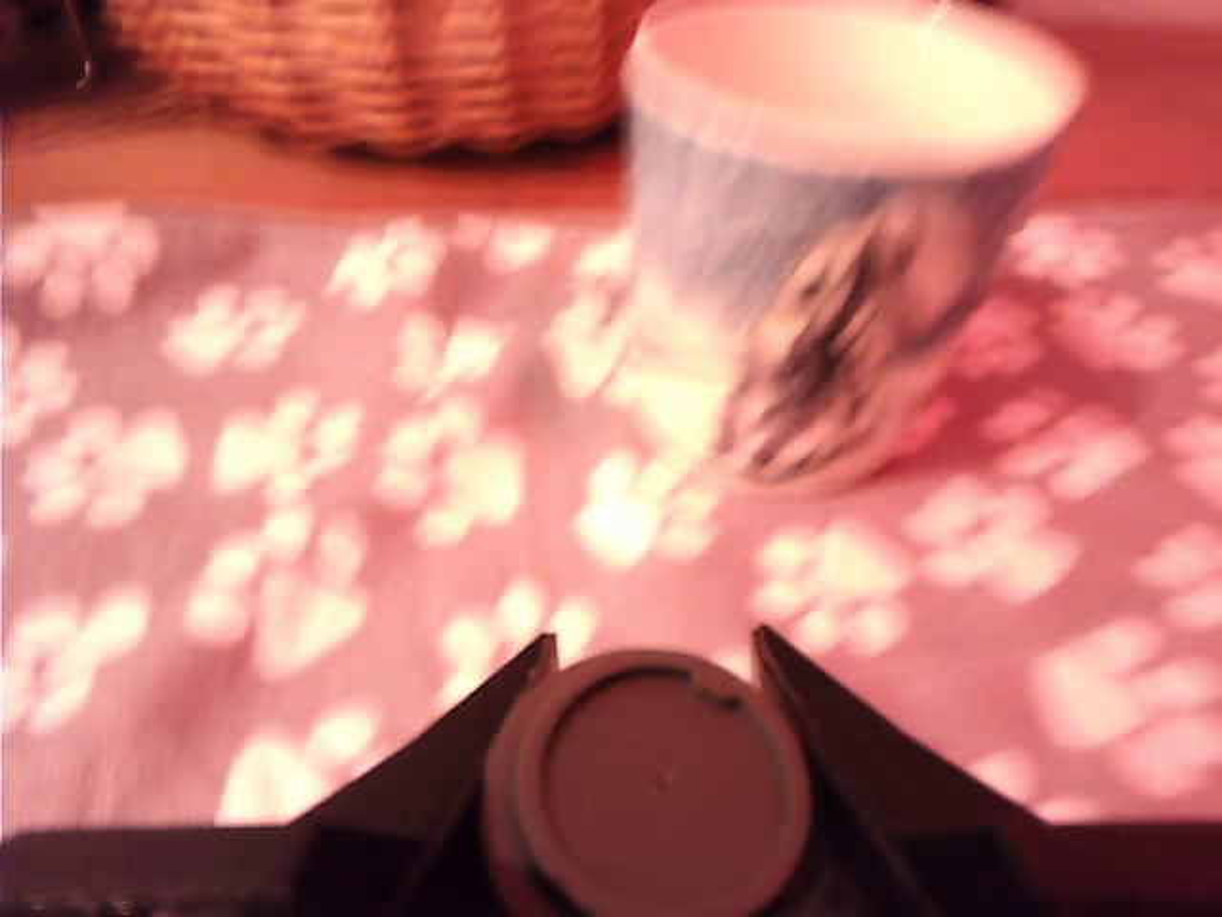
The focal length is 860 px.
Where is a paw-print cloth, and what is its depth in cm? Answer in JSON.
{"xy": [287, 497], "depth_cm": 19.7}
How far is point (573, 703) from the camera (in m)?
0.09
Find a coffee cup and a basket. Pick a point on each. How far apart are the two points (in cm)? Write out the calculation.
Coffee cup: pixel (839, 230), depth ≈ 14.6 cm
Basket: pixel (382, 77), depth ≈ 26.1 cm
Difference in the image plane ≈ 13.3 cm
Depth difference = 26.1 - 14.6 = 11.5 cm
Distance = √(difference in the image plane² + depth difference²) = √(13.3² + 11.5²) = 17.6 cm
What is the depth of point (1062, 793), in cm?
15.8
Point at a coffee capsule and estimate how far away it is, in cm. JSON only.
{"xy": [650, 786], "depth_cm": 8.3}
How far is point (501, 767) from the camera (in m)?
0.09
